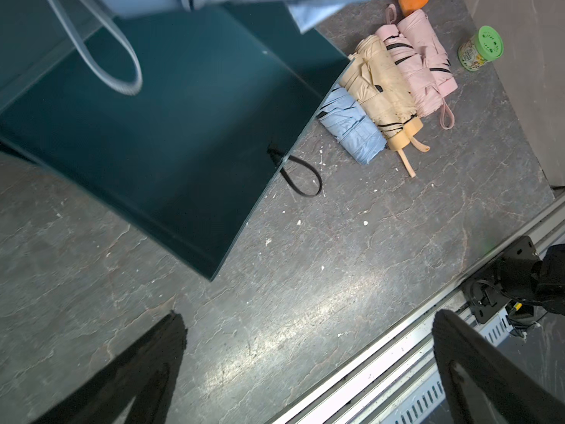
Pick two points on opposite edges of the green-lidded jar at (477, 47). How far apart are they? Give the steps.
True size ≈ 6.2 cm
Edge pixels: (470, 38), (490, 61)
Size in pixels = sqrt((490 - 470)^2 + (61 - 38)^2) = 30 px
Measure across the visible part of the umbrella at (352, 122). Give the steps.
True size ≈ 6.1 cm
Edge pixels: (336, 138), (365, 111)
Size in pixels = sqrt((365 - 336)^2 + (138 - 111)^2) = 40 px
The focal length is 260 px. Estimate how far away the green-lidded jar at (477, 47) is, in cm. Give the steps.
Distance = focal length * true size / size in pixels = 260 * 6.2 / 30 = 53.7 cm
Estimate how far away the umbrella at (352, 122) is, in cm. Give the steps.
Distance = focal length * true size / size in pixels = 260 * 6.1 / 40 = 39.6 cm
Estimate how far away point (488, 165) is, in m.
0.534
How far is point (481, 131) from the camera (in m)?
0.544
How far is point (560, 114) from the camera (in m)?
0.585
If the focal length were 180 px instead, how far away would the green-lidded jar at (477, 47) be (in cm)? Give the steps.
Distance = focal length * true size / size in pixels = 180 * 6.2 / 30 = 37.2 cm
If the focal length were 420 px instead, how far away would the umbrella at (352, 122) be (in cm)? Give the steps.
Distance = focal length * true size / size in pixels = 420 * 6.1 / 40 = 64.0 cm
